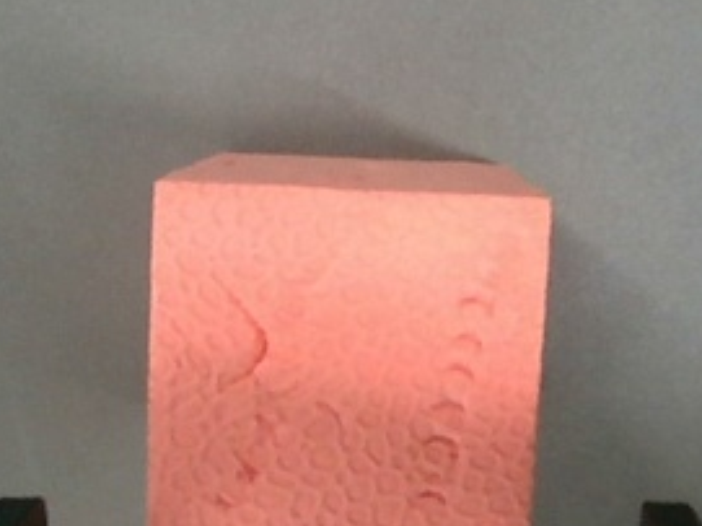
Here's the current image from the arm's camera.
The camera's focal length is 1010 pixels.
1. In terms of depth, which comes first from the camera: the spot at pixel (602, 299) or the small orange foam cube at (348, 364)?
That would be the small orange foam cube at (348, 364).
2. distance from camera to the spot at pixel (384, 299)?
Estimated at 15.1 centimeters.
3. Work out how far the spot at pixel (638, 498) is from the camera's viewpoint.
The camera is 21.9 centimeters from the spot at pixel (638, 498).
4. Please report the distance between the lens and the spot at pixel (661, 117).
It's roughly 20.3 centimeters from the lens.
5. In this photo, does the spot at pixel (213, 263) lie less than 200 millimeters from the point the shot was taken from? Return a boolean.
true
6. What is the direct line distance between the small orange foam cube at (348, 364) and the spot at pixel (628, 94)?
About 9.1 centimeters.
